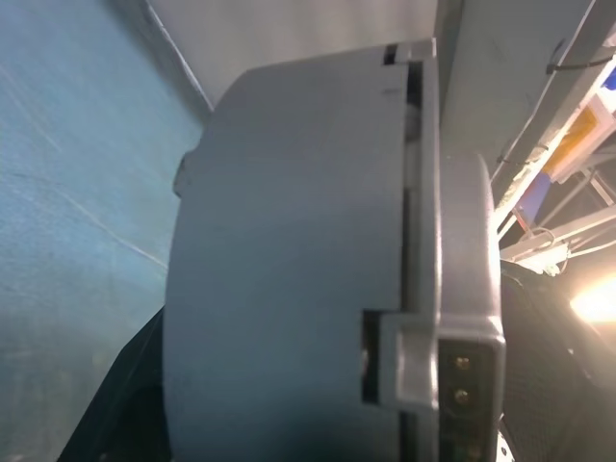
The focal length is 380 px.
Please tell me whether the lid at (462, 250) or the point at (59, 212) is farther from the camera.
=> The farther one is the point at (59, 212).
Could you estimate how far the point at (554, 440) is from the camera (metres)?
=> I'd estimate 0.062 metres.
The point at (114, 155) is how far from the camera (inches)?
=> Estimated at 10.0 inches.
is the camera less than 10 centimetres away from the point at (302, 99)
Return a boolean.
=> True
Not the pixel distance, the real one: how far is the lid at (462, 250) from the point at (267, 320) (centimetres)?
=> Just about 3.2 centimetres.
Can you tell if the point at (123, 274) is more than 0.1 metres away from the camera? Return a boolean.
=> True
